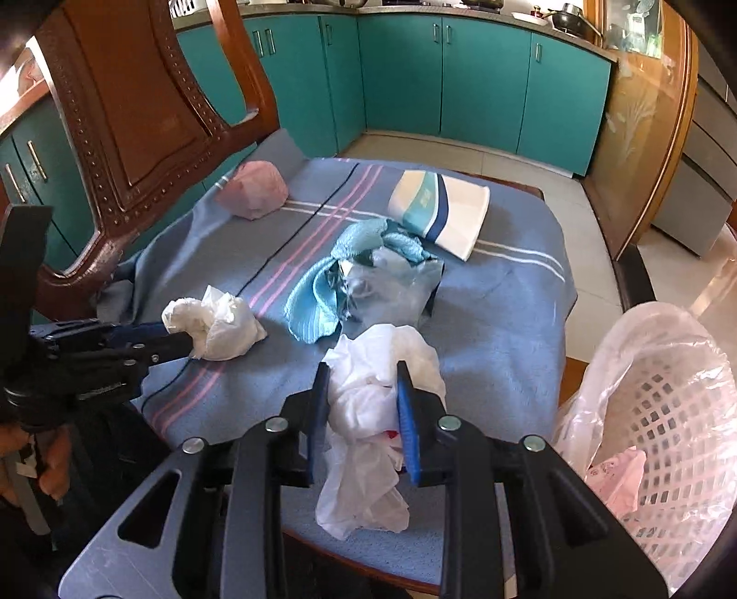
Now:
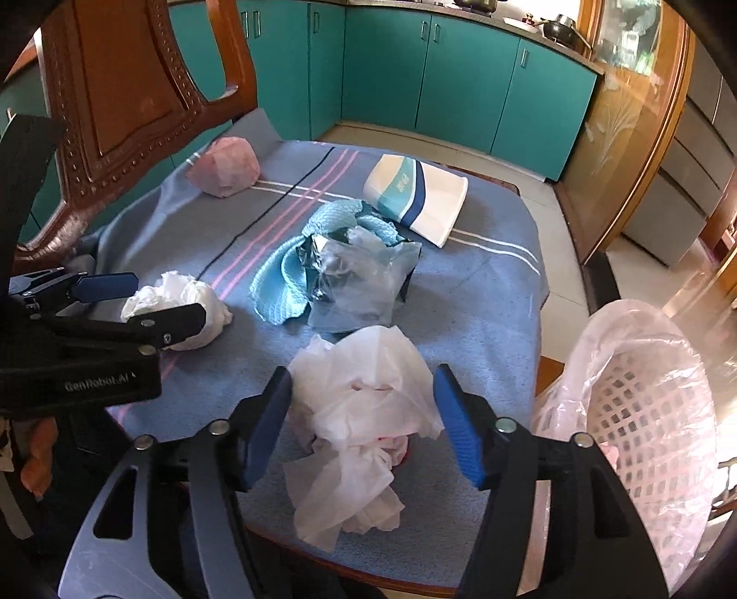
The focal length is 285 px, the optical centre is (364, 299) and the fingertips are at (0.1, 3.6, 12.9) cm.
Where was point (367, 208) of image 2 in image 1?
[392, 225]
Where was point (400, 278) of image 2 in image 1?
[424, 296]
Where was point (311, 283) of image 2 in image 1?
[340, 304]
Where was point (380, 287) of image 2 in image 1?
[404, 306]
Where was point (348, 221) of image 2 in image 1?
[374, 241]
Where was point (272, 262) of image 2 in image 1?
[304, 283]
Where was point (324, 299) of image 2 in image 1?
[352, 320]
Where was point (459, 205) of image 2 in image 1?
[481, 216]
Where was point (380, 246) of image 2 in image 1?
[404, 267]
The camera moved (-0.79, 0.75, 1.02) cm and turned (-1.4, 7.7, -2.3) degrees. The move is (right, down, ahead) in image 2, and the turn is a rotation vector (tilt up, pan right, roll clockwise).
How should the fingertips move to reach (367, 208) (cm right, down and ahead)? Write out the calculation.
Same point in image 1: (392, 225)
Lens distortion: too large to triangulate
Depth ≈ 22.8 cm
Right of the camera ≈ 0.2 cm
Down from the camera ≈ -7.6 cm
Offset = (right, down, depth) - fingertips = (0.2, -7.6, 22.8) - (0.1, 3.6, 12.9) = (0.1, -11.2, 9.9) cm
Would closing now pinch that exact spot? no
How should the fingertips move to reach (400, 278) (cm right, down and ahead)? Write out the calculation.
Same point in image 1: (424, 296)
Lens distortion: small
Without the rotation = (424, 296) rotated by (1.4, -7.7, 2.3) degrees = (385, 291)
Disparity in x = 385 - 400 = -15 px
Pixels from centre = 385 - 364 = 21 px
Depth = (focal length × move right - pixels from centre × move ahead) / disparity = (285 × (-0.79) - 21 × 1.02) / (-15) = (-225.15 - 21.42) / (-15) = -246.57 / (-15) = 16.4 cm
Right of the camera = (x - centre x) × depth / focal length = (400 - 364) × 16.4 / 285 = 2.1 cm
Down from the camera = (y - centre y) × depth / focal length = (278 - 299) × 16.4 / 285 = -1.2 cm
Offset = (right, down, depth) - fingertips = (2.1, -1.2, 16.4) - (0.1, 3.6, 12.9) = (2.0, -4.8, 3.5) cm
Would closing now pinch that exact spot? no
